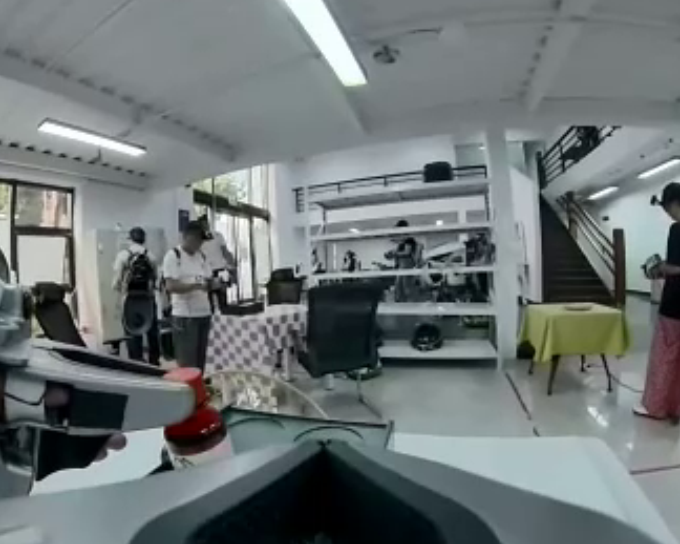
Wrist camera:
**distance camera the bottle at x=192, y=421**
0.19m.

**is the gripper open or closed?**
i can't tell for sure from this view.

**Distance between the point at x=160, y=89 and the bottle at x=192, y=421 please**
3.58m.

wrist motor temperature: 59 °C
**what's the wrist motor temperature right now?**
the wrist motor is at 59 °c.

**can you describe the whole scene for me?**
it's a bright indoor workspace with white shelving, a black office chair, a couple of cloth-covered tables and a staircase on the right. several people are standing around in the background. up close there's part of a robot arm near a bottle with a red cap, over a white surface.

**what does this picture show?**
a robot's view of a red-capped bottle up close, with people, shelves, tables and stairs in a big white room behind it.

